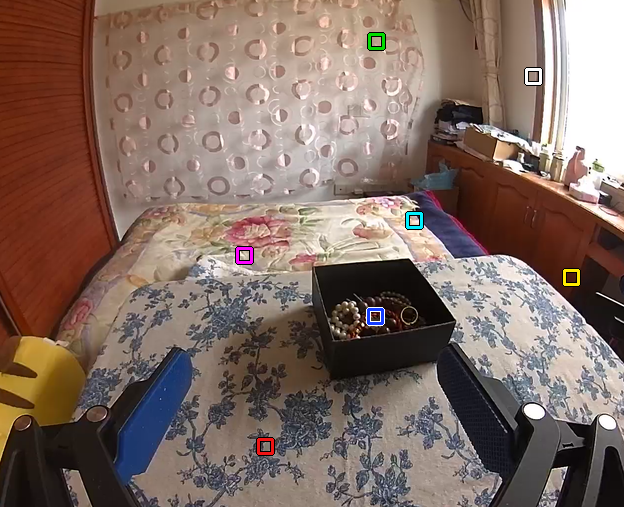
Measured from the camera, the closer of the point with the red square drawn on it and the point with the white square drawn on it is the point with the red square drawn on it.
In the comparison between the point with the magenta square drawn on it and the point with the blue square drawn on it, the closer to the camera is the point with the blue square drawn on it.
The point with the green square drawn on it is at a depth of 173.5cm.
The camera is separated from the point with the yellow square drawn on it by 103.6cm.
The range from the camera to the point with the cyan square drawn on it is 133.7cm.
